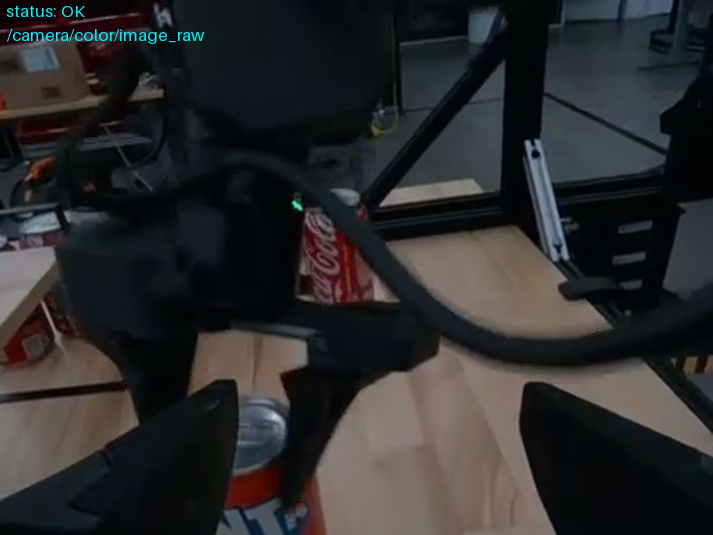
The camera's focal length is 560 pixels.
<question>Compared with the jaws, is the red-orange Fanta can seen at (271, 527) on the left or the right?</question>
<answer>My answer: left.</answer>
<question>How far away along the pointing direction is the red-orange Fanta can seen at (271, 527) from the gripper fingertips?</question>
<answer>The red-orange Fanta can seen at (271, 527): 11.9 cm.</answer>
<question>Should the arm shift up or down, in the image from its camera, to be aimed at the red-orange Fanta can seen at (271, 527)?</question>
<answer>It has to go down to point at the red-orange Fanta can seen at (271, 527).</answer>
